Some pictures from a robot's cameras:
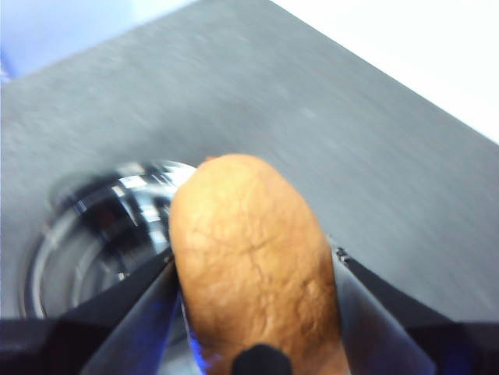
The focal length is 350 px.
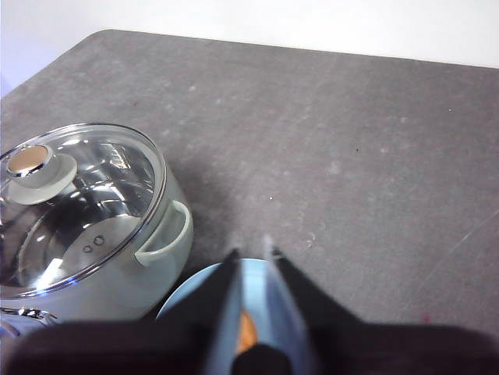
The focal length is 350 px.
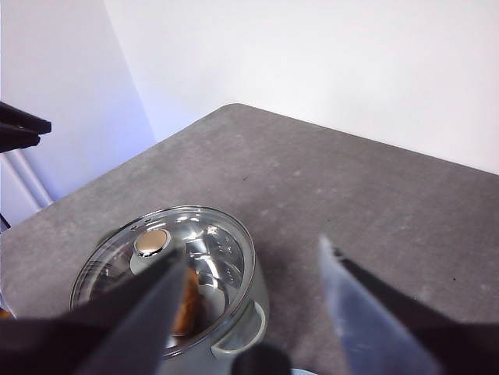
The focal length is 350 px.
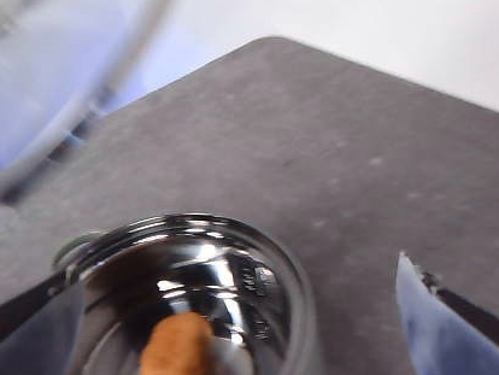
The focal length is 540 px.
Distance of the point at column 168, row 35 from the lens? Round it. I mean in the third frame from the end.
36 inches from the camera.
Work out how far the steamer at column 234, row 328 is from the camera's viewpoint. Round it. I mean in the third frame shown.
The steamer at column 234, row 328 sits about 16 inches away.
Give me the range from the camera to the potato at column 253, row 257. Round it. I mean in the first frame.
Roughly 4 inches.
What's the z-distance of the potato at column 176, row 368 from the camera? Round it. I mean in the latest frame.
Estimated at 17 inches.
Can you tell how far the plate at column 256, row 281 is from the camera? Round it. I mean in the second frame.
It's roughly 17 inches from the lens.
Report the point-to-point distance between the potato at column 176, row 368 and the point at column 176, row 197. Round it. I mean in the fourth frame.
That's roughly 13 inches.
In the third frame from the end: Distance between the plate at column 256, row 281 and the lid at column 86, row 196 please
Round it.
About 11 inches, straight-line.
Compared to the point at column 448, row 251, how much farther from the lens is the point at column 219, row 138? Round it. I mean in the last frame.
That's about 9 inches.
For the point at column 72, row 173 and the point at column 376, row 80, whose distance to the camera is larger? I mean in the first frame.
It's the point at column 376, row 80.
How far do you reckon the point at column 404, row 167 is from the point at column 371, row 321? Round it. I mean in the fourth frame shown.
Around 10 inches, point to point.
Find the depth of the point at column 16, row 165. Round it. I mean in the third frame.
49 inches.
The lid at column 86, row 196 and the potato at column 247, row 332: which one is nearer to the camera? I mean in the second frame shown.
The potato, it seems.
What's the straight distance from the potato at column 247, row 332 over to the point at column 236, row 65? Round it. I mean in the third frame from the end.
I get 24 inches.
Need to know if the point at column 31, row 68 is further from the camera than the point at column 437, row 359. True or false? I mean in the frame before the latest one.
true
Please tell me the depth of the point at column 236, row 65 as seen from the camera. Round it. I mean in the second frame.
The point at column 236, row 65 sits about 31 inches away.
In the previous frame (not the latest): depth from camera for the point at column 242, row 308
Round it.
About 16 inches.
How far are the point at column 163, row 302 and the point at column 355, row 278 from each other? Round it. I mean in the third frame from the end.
Best guess: 9 inches.
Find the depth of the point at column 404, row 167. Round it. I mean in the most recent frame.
That's 29 inches.
